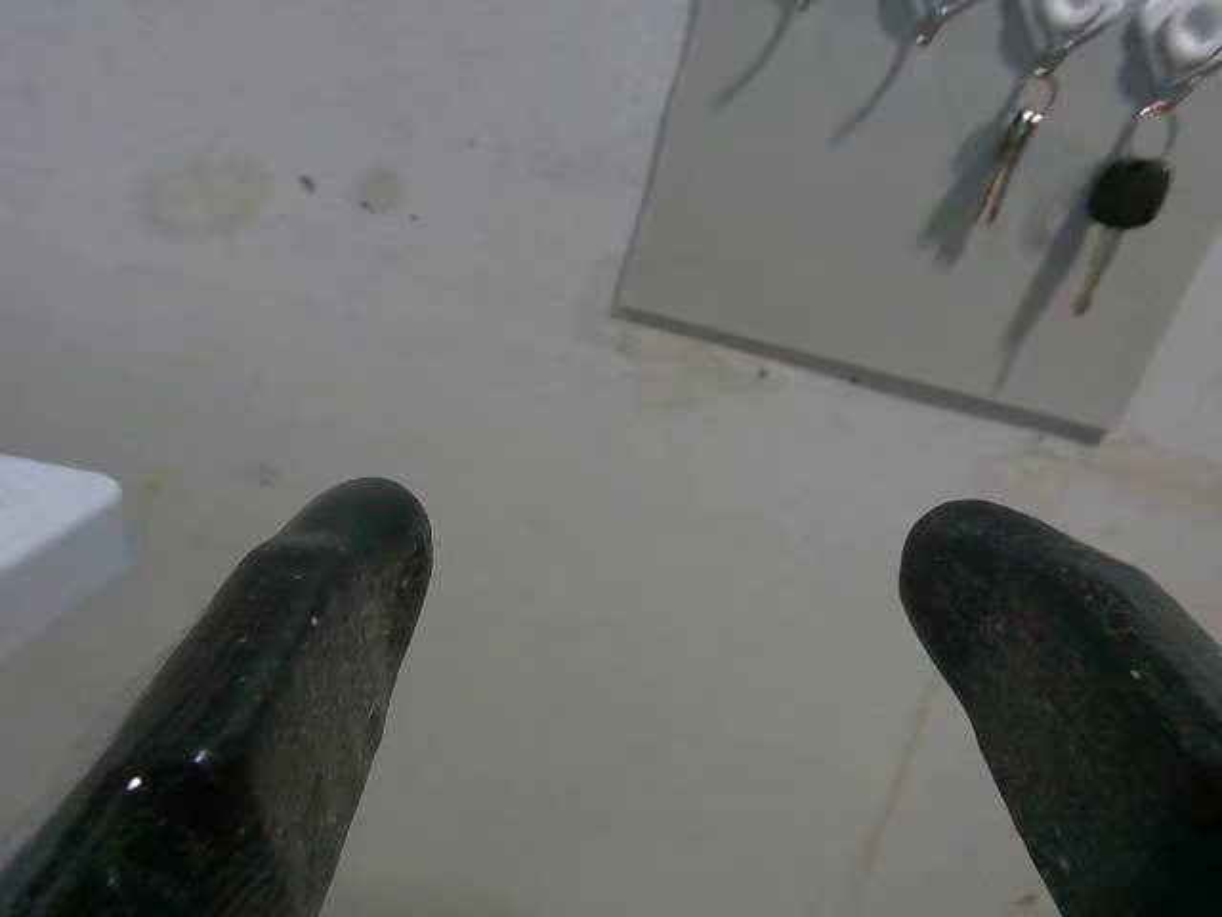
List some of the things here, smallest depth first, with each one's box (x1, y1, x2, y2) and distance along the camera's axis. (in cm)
white plastic object: [0, 457, 128, 661]; 33.3 cm
small metal key: [1075, 157, 1172, 315]; 38.2 cm
small metal key: [978, 109, 1046, 225]; 38.6 cm
gray key holder board: [619, 0, 1222, 436]; 40.4 cm

